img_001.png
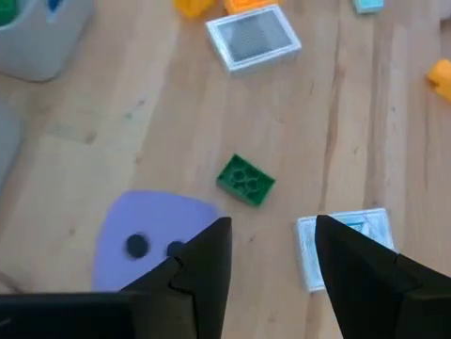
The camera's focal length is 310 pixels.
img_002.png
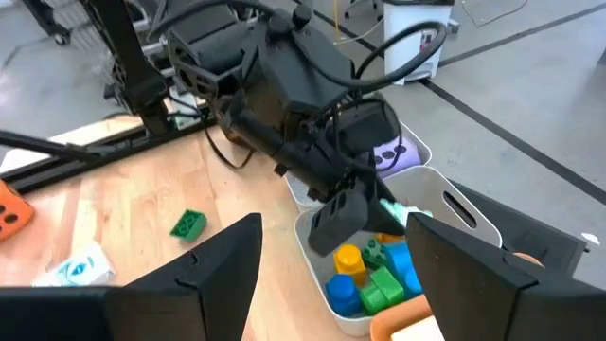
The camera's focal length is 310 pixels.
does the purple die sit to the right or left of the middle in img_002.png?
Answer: right
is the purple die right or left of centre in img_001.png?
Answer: left
